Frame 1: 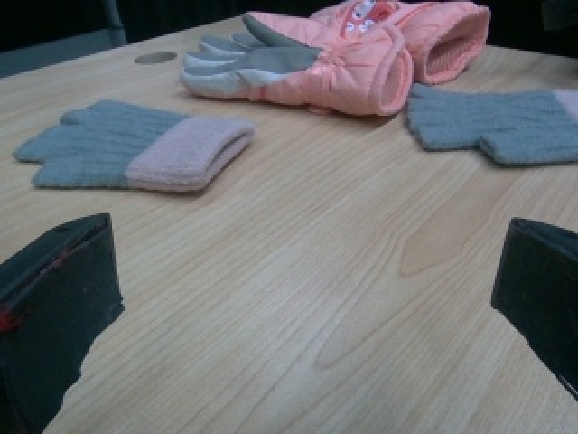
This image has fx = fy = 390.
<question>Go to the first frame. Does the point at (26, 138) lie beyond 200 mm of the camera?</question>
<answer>yes</answer>
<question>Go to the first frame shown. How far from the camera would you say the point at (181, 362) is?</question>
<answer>about 143 mm</answer>
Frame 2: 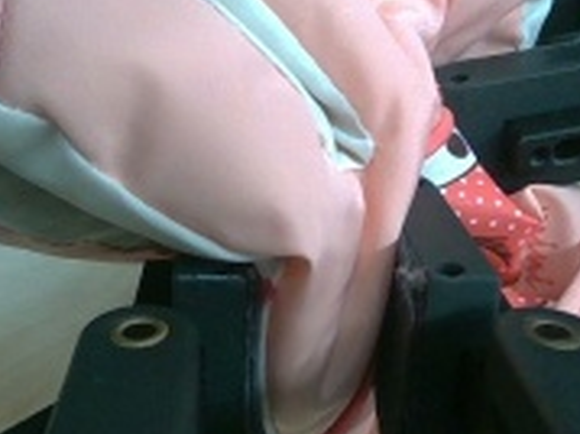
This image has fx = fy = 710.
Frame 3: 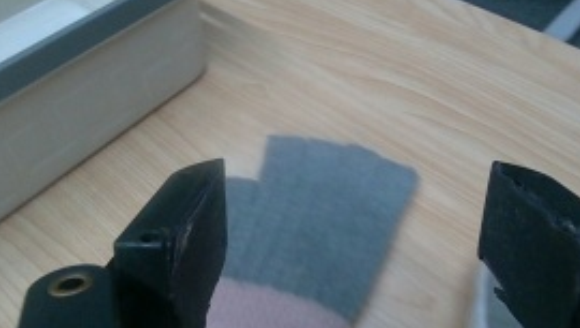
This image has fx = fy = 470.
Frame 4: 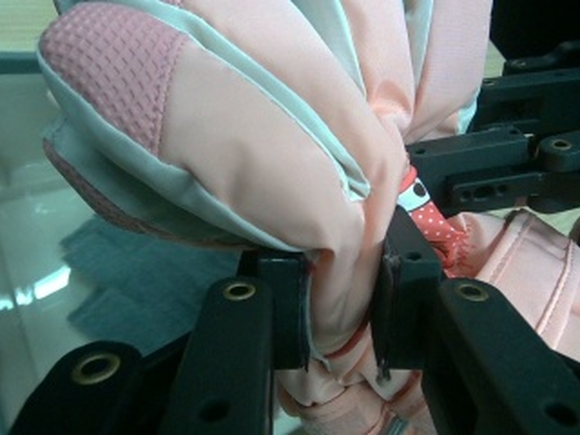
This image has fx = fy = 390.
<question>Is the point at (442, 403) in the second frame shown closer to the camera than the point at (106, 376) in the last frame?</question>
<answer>no</answer>
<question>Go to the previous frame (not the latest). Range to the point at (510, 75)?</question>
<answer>about 333 mm</answer>
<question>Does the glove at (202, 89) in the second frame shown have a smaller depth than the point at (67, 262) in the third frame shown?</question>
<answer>yes</answer>
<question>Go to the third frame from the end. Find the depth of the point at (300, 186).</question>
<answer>about 78 mm</answer>
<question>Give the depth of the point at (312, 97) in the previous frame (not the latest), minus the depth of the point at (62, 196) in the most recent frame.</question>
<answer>65 mm</answer>
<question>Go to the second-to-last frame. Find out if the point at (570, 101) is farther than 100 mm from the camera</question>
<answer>yes</answer>
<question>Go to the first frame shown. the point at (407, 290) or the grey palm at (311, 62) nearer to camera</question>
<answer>the point at (407, 290)</answer>
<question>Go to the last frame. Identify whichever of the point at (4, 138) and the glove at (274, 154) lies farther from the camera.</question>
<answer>the point at (4, 138)</answer>
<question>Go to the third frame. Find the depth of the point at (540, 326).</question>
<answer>about 76 mm</answer>
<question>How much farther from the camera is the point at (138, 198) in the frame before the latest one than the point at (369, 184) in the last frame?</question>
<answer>194 mm</answer>
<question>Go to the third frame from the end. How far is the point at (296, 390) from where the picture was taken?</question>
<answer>about 90 mm</answer>
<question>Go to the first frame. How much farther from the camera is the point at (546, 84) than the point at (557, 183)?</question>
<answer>about 122 mm</answer>
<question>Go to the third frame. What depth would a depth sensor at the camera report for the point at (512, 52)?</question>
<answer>about 349 mm</answer>
